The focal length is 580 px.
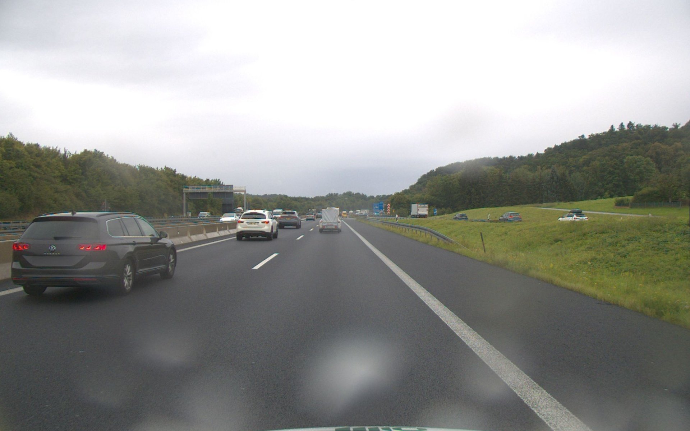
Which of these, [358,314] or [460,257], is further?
[460,257]

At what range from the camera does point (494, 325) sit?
8.05 metres

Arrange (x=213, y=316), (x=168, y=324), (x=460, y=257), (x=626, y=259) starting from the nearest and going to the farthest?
(x=168, y=324)
(x=213, y=316)
(x=626, y=259)
(x=460, y=257)

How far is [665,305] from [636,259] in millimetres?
9075

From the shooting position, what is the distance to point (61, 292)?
892cm

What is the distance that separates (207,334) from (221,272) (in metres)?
7.84

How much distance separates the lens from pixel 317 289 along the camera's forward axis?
11742 millimetres

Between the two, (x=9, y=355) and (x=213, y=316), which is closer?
(x=9, y=355)

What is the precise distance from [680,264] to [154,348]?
560 inches

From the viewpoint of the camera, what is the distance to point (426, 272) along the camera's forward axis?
1515 cm

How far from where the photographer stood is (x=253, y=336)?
7233mm

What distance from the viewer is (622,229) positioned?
74.2 ft

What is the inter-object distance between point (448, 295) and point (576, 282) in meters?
3.65

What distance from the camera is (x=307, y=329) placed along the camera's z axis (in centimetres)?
779

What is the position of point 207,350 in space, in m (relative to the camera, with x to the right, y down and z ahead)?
(-1.60, 1.47, 6.48)

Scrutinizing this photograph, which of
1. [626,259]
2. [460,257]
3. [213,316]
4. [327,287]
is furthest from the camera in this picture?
[460,257]

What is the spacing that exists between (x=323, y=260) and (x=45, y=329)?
11589 mm

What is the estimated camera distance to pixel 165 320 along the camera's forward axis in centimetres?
809

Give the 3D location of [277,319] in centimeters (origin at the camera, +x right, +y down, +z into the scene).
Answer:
(-107, 149, 845)

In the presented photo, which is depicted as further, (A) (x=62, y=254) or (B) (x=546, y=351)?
(A) (x=62, y=254)

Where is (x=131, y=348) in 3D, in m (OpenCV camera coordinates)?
(-2.44, 1.45, 6.44)

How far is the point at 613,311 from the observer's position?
30.6ft

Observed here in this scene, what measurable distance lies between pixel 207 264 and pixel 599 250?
13.6 metres
